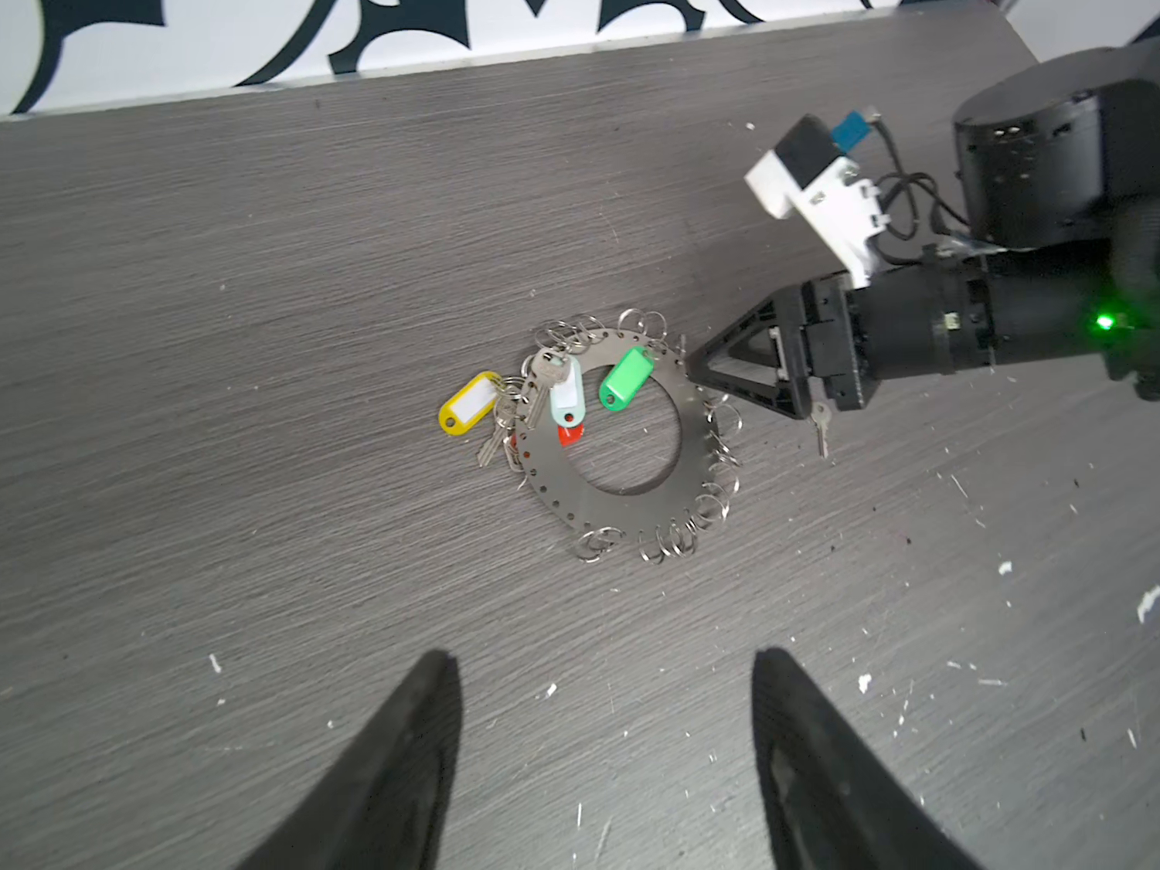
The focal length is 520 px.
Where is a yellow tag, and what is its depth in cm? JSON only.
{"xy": [470, 404], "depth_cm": 34.0}
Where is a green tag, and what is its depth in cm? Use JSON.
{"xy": [630, 372], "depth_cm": 36.1}
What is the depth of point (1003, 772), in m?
0.316
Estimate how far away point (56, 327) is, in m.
0.320
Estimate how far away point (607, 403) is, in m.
0.358
